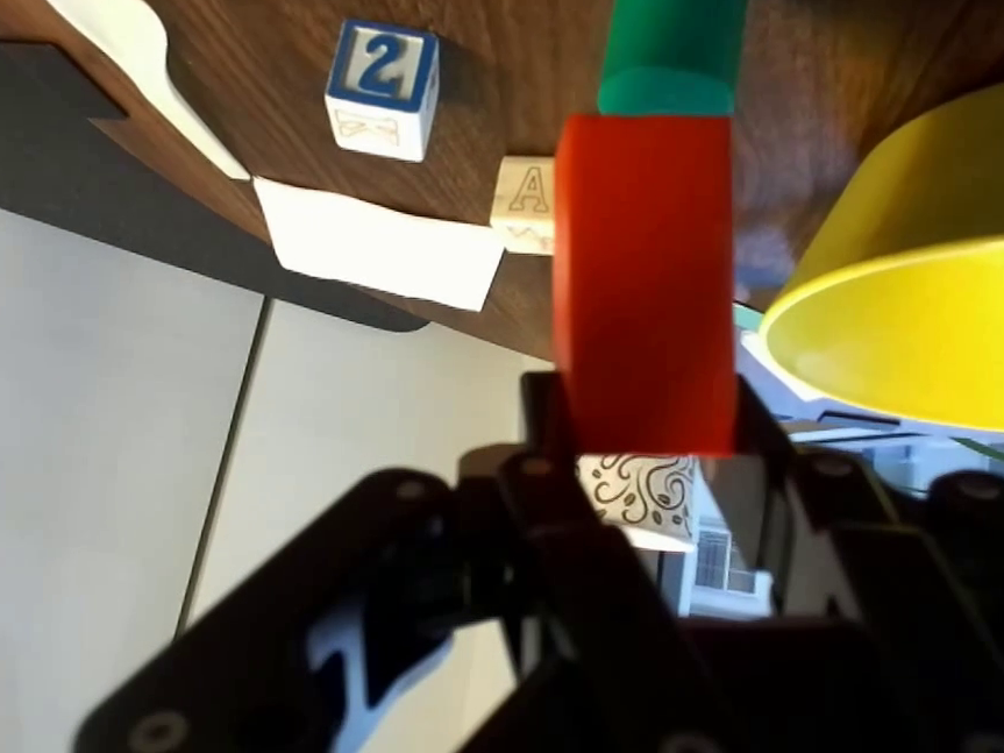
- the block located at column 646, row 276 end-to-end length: 6.0 centimeters
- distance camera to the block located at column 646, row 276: 15.1 centimeters
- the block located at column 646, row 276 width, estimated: 3.1 centimeters
